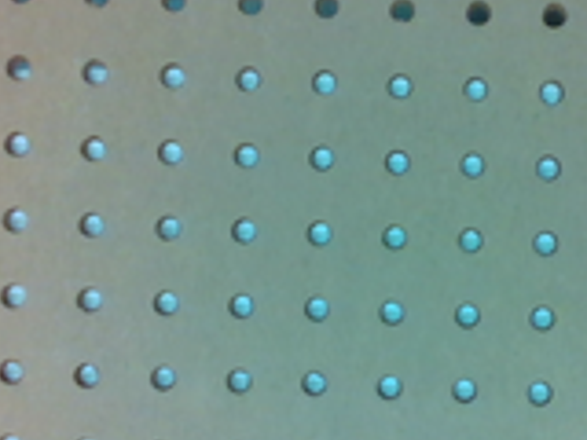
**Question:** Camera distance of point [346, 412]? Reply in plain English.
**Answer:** Point [346, 412] is at a depth of 37.2 centimetres.

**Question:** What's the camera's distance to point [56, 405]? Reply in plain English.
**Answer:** Measured from the camera, point [56, 405] is 38.2 centimetres away.

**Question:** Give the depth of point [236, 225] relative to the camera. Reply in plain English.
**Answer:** In camera coordinates, point [236, 225] has a depth of 37.8 centimetres.

